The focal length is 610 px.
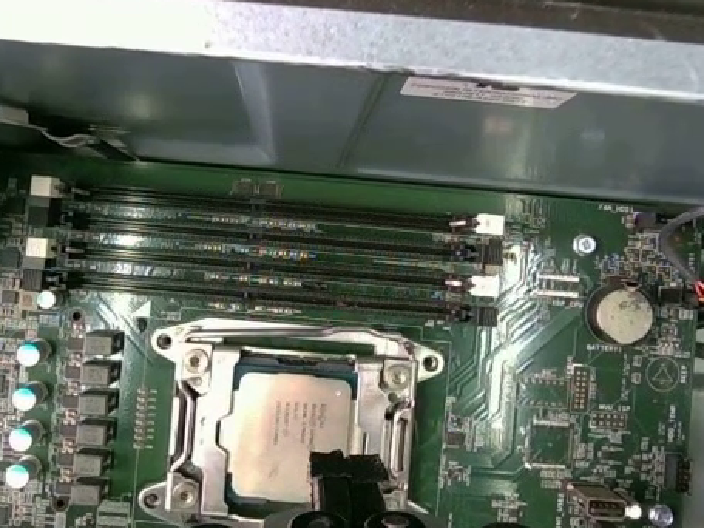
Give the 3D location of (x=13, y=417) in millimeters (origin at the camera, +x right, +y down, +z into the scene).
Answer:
(-119, 54, 207)

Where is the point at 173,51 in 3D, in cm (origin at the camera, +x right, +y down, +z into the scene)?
(-2.0, -2.4, 6.7)

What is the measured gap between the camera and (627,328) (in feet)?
0.724

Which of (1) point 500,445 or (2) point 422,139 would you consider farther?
(1) point 500,445

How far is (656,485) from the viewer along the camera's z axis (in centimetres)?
22.9

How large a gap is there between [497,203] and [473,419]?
0.077 metres

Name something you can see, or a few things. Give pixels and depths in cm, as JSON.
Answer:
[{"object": "cpu cover", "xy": [181, 412], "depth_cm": 20.8}]

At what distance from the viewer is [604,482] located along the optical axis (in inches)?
8.94

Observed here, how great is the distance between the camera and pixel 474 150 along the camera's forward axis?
0.535 feet

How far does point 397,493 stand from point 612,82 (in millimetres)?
174

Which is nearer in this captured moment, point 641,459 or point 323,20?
point 323,20

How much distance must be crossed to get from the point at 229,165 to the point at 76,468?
0.382ft

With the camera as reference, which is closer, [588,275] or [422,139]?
[422,139]

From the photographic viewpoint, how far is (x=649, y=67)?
0.235 ft

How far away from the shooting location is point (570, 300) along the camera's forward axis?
22.5 centimetres

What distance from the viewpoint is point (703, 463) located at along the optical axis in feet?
0.802

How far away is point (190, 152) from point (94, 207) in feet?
0.128

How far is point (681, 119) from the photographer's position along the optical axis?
121 mm
